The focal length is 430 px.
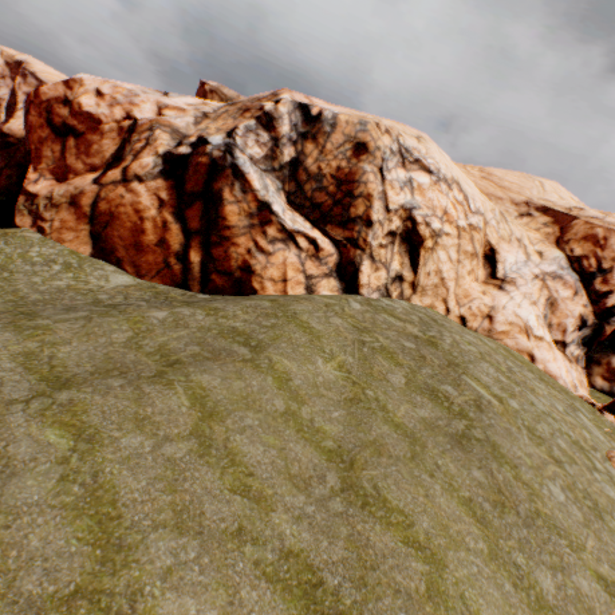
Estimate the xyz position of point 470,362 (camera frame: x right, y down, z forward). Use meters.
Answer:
(8.03, 2.66, 20.38)

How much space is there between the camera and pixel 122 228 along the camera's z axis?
2617 centimetres

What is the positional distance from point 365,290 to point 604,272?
914 inches

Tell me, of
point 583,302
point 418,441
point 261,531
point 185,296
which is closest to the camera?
point 261,531

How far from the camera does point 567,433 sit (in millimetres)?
18543

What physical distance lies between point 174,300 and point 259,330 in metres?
6.05

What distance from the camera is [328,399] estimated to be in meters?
15.1

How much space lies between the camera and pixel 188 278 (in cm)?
2535

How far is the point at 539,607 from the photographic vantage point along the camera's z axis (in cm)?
1040

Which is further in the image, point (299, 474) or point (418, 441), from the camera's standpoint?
point (418, 441)

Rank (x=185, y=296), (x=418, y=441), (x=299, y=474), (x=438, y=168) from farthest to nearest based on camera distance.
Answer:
(x=438, y=168), (x=185, y=296), (x=418, y=441), (x=299, y=474)

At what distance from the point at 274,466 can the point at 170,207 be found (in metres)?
18.9

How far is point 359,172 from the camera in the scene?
25.8 m

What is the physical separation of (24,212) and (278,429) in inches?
944

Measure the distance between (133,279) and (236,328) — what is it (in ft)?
35.8

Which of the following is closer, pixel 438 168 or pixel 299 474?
pixel 299 474

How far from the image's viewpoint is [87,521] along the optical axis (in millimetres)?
8660

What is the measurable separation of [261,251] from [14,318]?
1181 cm

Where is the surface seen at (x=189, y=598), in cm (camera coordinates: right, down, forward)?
(-204, 511, 776)

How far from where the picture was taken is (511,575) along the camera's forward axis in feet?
35.3

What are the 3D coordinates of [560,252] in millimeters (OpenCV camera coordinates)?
(21911, -4780, 35337)

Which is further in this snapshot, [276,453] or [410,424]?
[410,424]

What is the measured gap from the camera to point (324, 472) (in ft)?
38.7
